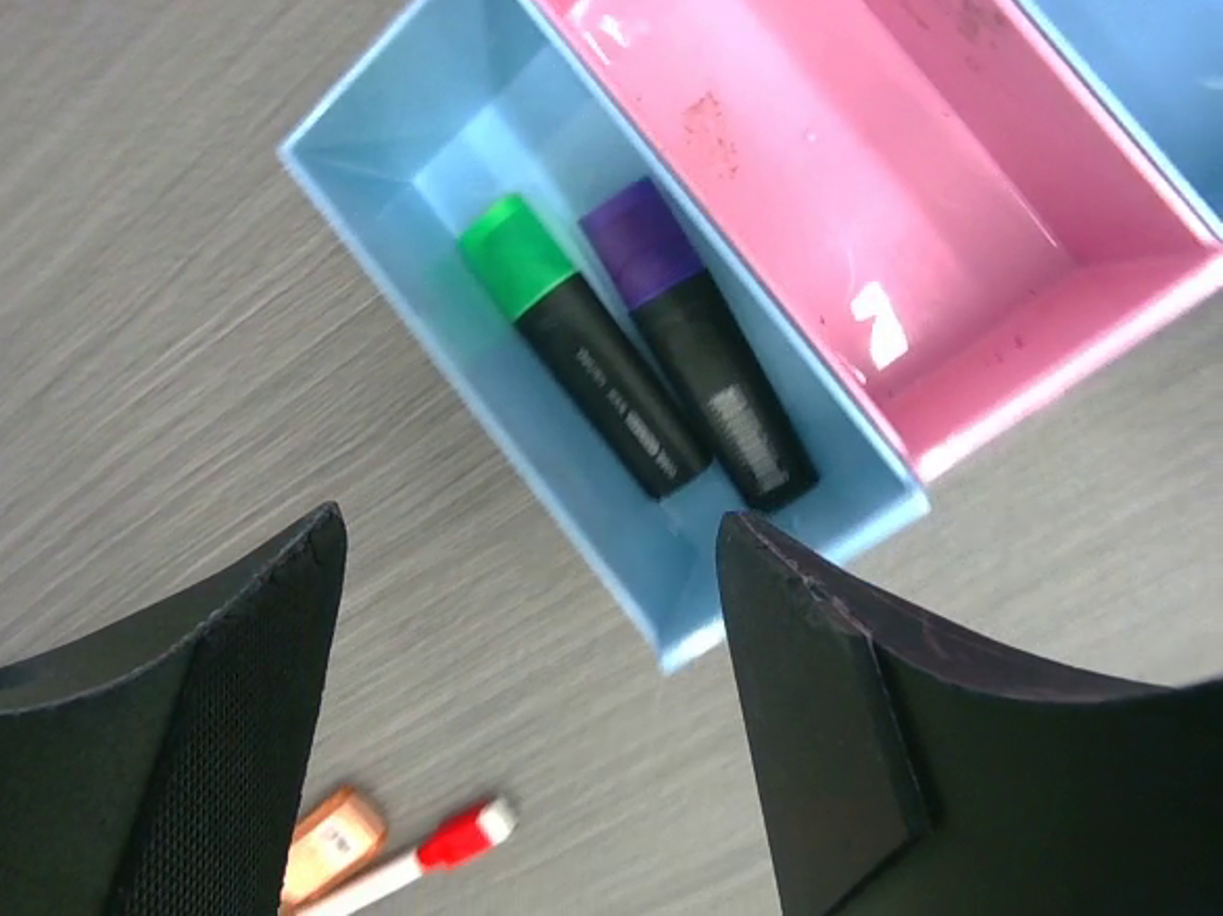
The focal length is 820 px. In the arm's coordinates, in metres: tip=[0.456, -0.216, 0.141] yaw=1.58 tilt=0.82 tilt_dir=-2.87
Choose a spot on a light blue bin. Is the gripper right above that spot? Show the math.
Light blue bin: pixel (389, 228)
Spot straight below the gripper: (636, 447)
Offset right in the image ~ -0.067 m
Offset up in the image ~ 0.066 m
Image right, in the arm's axes = (cos(yaw), sin(yaw)) = (cos(1.58), sin(1.58)) = (-0.009, 1.000)
Image up, in the arm's axes = (-sin(yaw), cos(yaw)) = (-1.000, -0.009)
Move = offset right * image right + offset up * image up = -0.067 * (-0.009, 1.000) + 0.066 * (-1.000, -0.009) = (-0.065, -0.068) m
Goal = tip + move = (0.456, -0.216) + (-0.065, -0.068) = (0.391, -0.284) m
Distance to move = sqrt((-0.065)**2 + (-0.068)**2) = 0.094 m
Lined up (within 0.02 m)? 0.094 >= 0.02, so no
